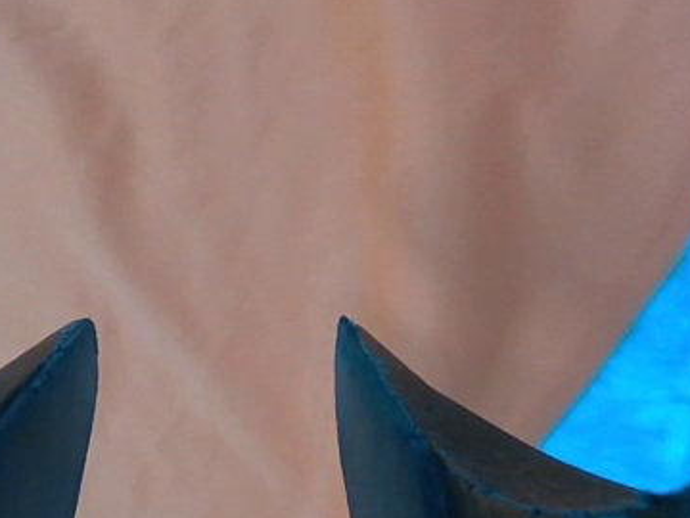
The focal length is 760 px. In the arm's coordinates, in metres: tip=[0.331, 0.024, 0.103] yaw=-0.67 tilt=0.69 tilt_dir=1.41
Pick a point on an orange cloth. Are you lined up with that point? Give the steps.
Orange cloth: pixel (206, 71)
Where the gripper would land, going straight down: (335, 226)
Error right in the image ~ -0.042 m
Error up in the image ~ 0.045 m
Image right, in the arm's axes = (cos(yaw), sin(yaw)) = (cos(-0.67), sin(-0.67)) = (0.784, -0.621)
Image up, in the arm's axes = (-sin(yaw), cos(yaw)) = (0.621, 0.784)
Move = error right * image right + error up * image up = -0.042 * (0.784, -0.621) + 0.045 * (0.621, 0.784) = (-0.005, 0.061) m
New position = tip + move = (0.331, 0.024) + (-0.005, 0.061) = (0.326, 0.085) m
Distance to move = sqrt((-0.005)**2 + 0.061**2) = 0.061 m
Lined up (within 0.02 m)? 0.061 >= 0.02, so no
